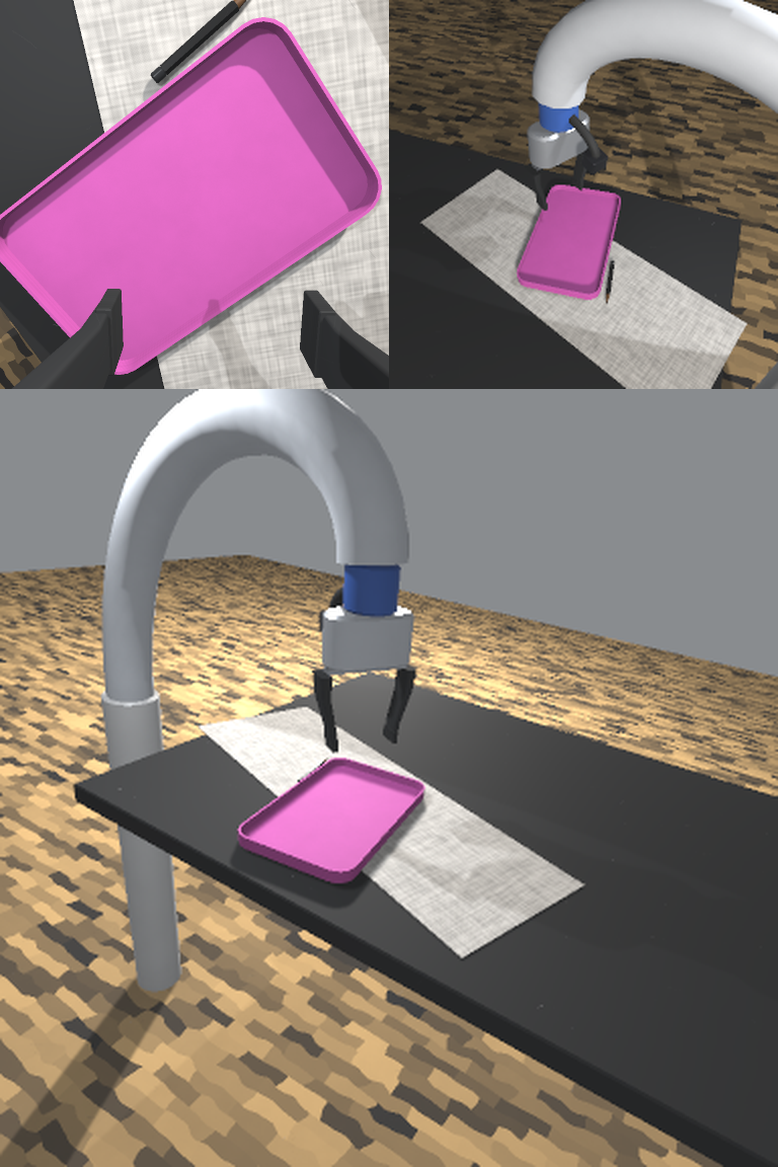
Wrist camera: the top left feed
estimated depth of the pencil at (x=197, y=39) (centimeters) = 20
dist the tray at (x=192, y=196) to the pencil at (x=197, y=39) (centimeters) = 10
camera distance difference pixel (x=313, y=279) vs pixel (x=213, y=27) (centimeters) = 4
